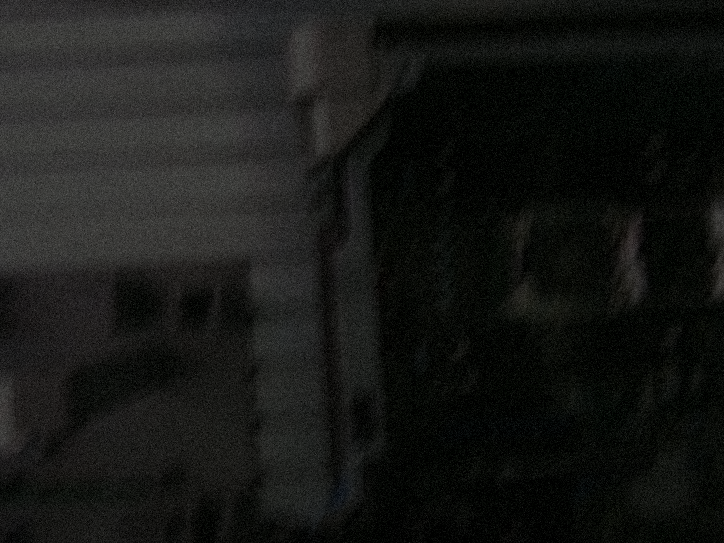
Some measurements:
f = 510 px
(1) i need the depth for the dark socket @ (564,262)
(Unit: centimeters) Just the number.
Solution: 36.4
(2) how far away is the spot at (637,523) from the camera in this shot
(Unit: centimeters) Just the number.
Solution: 36.0
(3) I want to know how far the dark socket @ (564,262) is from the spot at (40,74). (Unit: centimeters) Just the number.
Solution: 41.4
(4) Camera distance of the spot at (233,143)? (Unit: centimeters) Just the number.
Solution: 38.5
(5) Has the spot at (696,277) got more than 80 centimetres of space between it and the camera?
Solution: no
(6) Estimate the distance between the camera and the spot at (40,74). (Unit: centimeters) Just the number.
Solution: 38.4
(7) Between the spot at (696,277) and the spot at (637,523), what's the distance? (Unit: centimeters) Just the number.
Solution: 18.1
